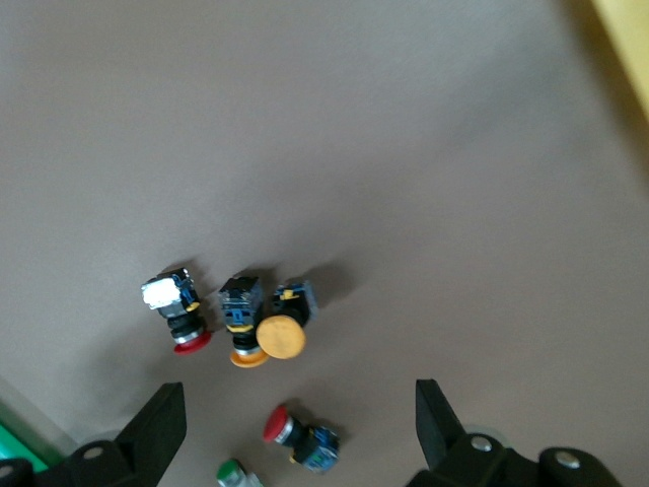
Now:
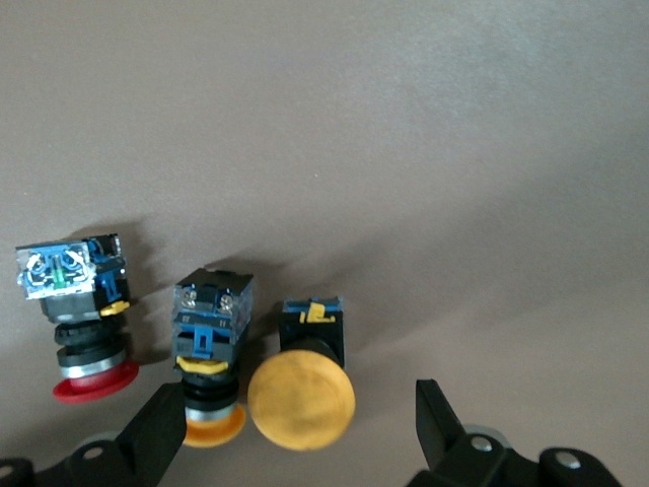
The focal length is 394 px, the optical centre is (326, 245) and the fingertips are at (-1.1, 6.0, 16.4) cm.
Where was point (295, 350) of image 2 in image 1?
[273, 315]
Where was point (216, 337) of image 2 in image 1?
[243, 313]
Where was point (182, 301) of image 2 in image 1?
[223, 299]
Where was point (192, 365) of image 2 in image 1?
[235, 329]
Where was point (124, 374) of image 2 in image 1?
[204, 338]
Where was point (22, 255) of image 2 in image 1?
[144, 289]
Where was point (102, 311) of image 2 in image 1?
[187, 309]
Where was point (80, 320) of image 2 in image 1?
[178, 315]
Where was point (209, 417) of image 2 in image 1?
[250, 352]
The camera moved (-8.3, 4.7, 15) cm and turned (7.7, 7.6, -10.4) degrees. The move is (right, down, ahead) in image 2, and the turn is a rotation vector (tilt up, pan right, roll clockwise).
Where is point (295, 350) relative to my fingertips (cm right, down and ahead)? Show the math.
Match in image 1: (273, 315)
Lens distortion: small
Without the rotation = (273, 315) rotated by (-7.7, -7.6, 10.4) degrees = (198, 358)
Disparity in x = 198 - 295 = -97 px
Pixels from centre = 198 - 326 = -128 px
Depth = (focal length * move right - pixels from centre * move ahead) / disparity = (394 * (-8.3) - (-128) * 15) / (-97) = (-3270.2 - (-1920)) / (-97) = -1350.2 / (-97) = 13.9 cm
Right of the camera = (x - centre x) * depth / focal length = (295 - 326) * 13.9 / 394 = -1.1 cm
Down from the camera = (y - centre y) * depth / focal length = (350 - 245) * 13.9 / 394 = 3.7 cm
Offset = (right, down, depth) - fingertips = (-1.1, 3.7, 13.9) - (-1.1, 6.0, 16.4) = (0.0, -2.3, -2.5) cm
Between the fingers? no
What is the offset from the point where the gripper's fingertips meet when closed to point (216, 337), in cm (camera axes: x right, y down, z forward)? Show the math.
Match in image 1: (243, 313)
Lens distortion: small
Without the rotation = (243, 313) rotated by (-7.7, -7.6, 10.4) degrees = (166, 350)
Disparity in x = 166 - 216 = -50 px
Pixels from centre = 166 - 326 = -160 px
Depth = (focal length * move right - pixels from centre * move ahead) / disparity = (394 * (-8.3) - (-160) * 15) / (-50) = (-3270.2 - (-2400)) / (-50) = -870.2 / (-50) = 17.4 cm
Right of the camera = (x - centre x) * depth / focal length = (216 - 326) * 17.4 / 394 = -4.9 cm
Down from the camera = (y - centre y) * depth / focal length = (337 - 245) * 17.4 / 394 = 4.1 cm
Offset = (right, down, depth) - fingertips = (-4.9, 4.1, 17.4) - (-1.1, 6.0, 16.4) = (-3.8, -1.9, 1.0) cm
Between the fingers? maybe
